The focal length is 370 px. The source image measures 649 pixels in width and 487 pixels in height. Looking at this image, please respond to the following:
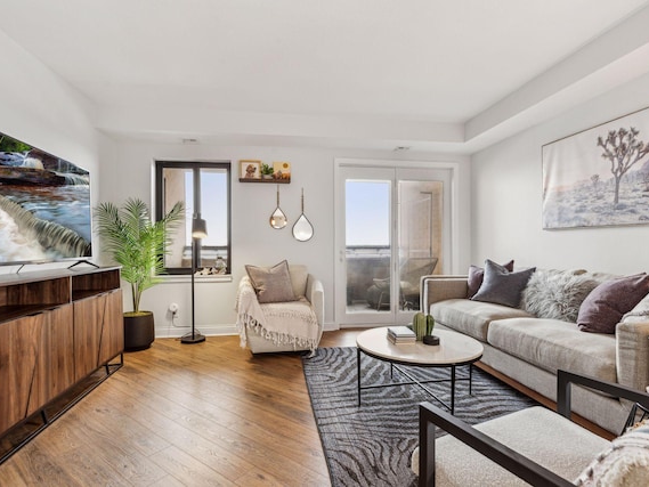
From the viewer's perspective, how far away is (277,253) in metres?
4.42

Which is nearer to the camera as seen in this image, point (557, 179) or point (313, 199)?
point (557, 179)

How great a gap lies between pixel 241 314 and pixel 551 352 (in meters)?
2.38

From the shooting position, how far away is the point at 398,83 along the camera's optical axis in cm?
323

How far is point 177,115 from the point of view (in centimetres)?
373

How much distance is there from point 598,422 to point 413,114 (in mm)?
3134

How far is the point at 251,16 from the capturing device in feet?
7.37

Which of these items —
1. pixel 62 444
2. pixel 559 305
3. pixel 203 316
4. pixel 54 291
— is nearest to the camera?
pixel 62 444

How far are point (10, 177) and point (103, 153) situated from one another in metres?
1.74

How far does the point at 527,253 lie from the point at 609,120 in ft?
4.77

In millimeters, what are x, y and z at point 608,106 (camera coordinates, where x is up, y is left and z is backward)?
(1078, -2236, -2922)

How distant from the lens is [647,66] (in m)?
2.52

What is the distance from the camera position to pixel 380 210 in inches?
186

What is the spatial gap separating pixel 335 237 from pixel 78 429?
3143 millimetres

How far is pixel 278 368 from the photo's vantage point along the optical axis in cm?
313

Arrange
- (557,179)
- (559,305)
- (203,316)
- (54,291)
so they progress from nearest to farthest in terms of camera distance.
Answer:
(54,291) → (559,305) → (557,179) → (203,316)

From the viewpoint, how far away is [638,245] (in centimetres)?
271

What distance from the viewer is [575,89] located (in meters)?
2.87

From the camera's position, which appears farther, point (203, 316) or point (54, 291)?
point (203, 316)

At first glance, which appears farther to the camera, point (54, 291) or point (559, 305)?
point (559, 305)

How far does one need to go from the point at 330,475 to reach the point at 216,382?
1.41 metres

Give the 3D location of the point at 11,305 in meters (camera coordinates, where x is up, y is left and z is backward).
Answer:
(-0.39, 1.99, -2.29)

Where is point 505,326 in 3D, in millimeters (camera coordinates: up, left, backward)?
(-617, -1343, -2737)
